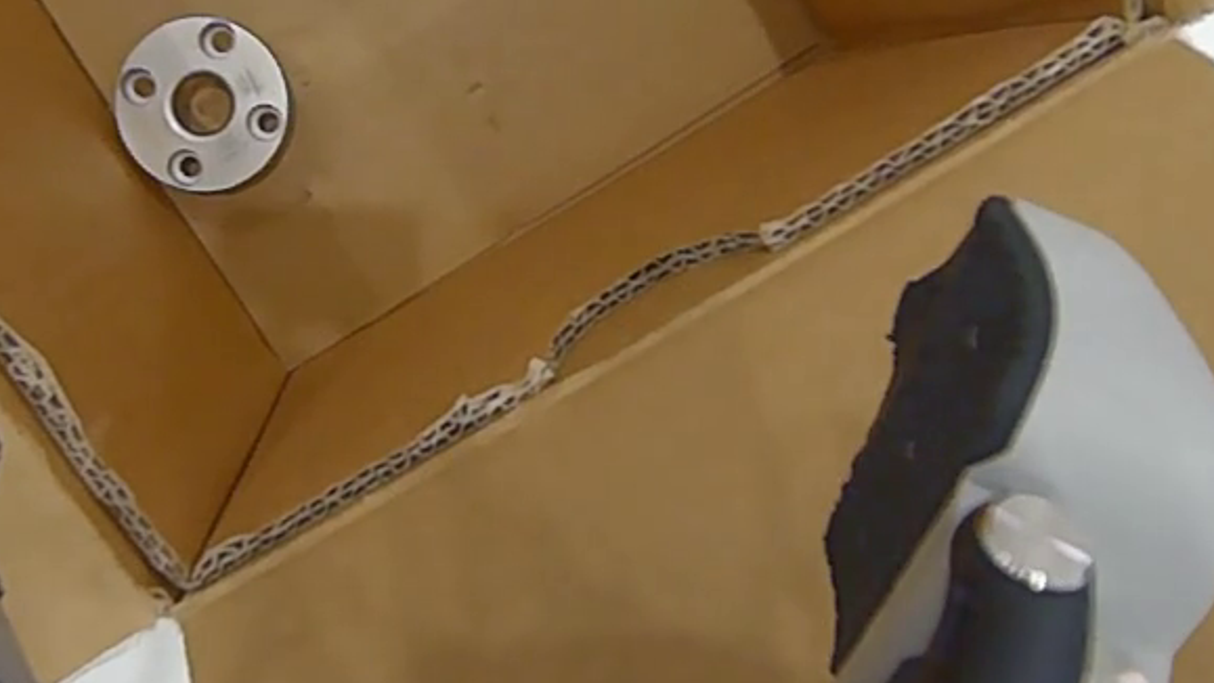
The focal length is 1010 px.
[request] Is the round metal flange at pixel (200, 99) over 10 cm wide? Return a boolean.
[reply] False
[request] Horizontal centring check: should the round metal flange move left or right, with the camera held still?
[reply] Right.
